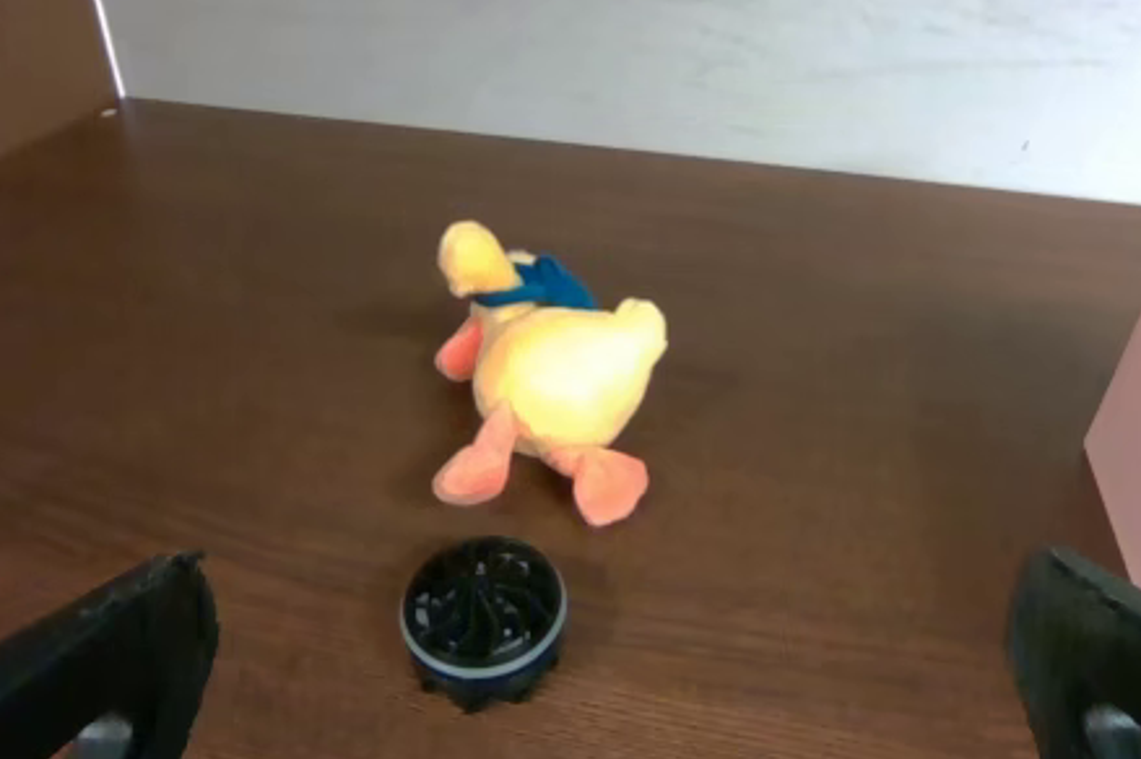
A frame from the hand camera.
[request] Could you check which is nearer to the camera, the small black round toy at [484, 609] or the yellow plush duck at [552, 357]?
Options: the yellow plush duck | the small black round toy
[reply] the small black round toy
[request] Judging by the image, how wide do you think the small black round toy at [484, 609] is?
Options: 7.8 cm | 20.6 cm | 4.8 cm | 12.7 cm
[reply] 4.8 cm
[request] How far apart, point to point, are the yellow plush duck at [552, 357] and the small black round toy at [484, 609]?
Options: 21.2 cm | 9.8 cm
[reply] 9.8 cm
